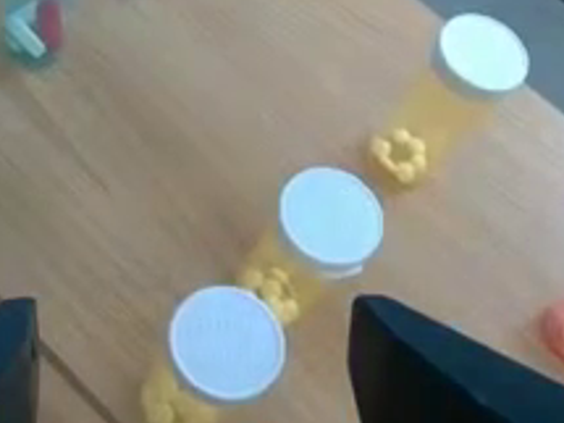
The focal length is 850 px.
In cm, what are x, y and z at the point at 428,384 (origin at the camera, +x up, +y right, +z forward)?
(-1.7, 1.4, 8.8)

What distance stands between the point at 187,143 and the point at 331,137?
5.2 cm

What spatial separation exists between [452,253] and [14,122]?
150mm

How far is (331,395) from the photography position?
0.259 metres

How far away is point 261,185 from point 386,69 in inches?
2.86

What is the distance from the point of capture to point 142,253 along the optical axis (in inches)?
10.27

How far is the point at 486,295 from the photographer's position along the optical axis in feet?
0.958

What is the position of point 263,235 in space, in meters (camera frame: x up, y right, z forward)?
(-0.007, -0.007, 0.275)

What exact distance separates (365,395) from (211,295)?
0.307ft

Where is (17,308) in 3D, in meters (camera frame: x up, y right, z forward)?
(-0.012, -0.032, 0.100)

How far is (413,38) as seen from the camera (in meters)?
0.334

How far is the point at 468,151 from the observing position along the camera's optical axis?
0.316 meters

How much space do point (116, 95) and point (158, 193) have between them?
3.9 cm

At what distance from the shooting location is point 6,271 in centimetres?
24.3

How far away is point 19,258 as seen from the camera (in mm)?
247

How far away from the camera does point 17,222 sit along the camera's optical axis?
0.251 meters

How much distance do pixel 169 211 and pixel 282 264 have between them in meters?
0.043

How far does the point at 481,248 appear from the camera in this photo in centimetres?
29.9
